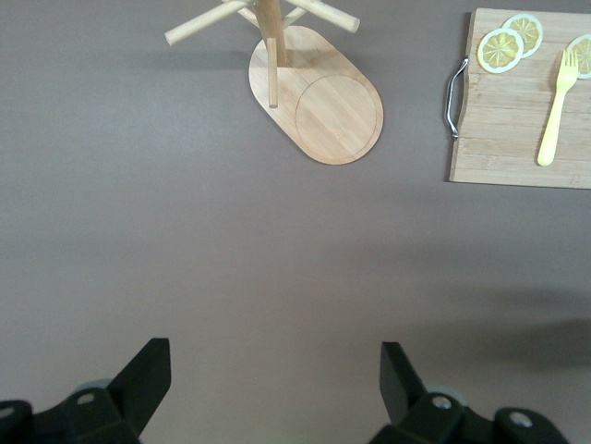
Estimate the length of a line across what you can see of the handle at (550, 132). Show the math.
Real span: about 10.1 cm
Edges: (544, 165), (559, 94)
Span in the image = sqrt((559 - 544)^2 + (165 - 94)^2) = 73 px
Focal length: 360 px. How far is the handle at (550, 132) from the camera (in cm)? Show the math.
Depth = focal length * real span / span in the image = 360 * 10.1 / 73 = 49.8 cm
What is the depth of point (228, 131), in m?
0.539
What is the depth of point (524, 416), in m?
0.095
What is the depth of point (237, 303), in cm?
59.2
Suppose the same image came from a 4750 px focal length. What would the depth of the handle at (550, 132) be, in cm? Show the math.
Depth = focal length * real span / span in the image = 4750 * 10.1 / 73 = 657.2 cm
